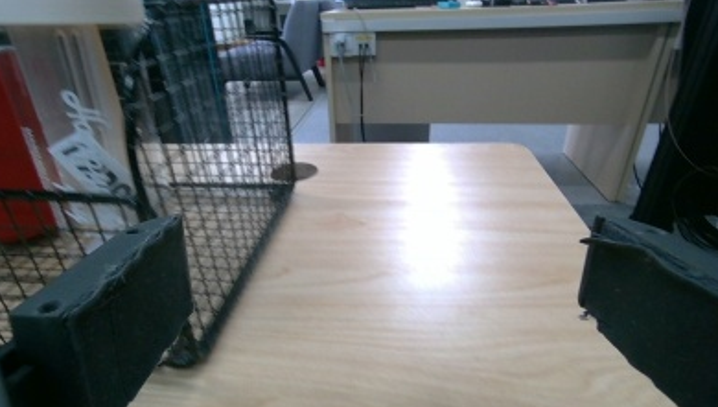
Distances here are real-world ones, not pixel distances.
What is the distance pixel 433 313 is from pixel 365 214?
124mm

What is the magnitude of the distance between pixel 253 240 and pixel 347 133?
55.11 inches

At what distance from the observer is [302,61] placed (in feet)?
10.415

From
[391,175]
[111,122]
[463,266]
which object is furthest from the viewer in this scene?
[391,175]

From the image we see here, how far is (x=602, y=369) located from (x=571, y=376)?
1.7cm

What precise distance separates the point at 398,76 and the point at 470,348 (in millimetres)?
1428

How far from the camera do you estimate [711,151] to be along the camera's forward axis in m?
1.035

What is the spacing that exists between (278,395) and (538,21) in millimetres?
1545

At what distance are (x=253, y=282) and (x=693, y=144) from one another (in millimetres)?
1225

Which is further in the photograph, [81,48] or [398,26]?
[398,26]

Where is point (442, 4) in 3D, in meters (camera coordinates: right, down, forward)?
(0.321, -0.764, 1.533)

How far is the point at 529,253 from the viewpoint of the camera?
27.9cm

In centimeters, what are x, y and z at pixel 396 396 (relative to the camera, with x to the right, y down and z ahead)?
(1.7, 9.0, 18.6)

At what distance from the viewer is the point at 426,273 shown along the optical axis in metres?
0.265

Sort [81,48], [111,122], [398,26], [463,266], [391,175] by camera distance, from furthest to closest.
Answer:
[398,26] > [391,175] > [463,266] > [111,122] > [81,48]

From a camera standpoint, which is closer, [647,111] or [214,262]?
[214,262]

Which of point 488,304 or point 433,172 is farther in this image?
point 433,172

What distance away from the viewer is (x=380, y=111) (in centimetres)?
158.8

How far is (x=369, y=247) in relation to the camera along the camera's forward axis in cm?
29.3

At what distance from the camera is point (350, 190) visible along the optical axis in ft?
1.240

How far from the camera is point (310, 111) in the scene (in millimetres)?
2888

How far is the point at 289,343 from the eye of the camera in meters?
0.216

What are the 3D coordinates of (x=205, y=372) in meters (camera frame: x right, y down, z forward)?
(-0.078, 0.086, 0.201)
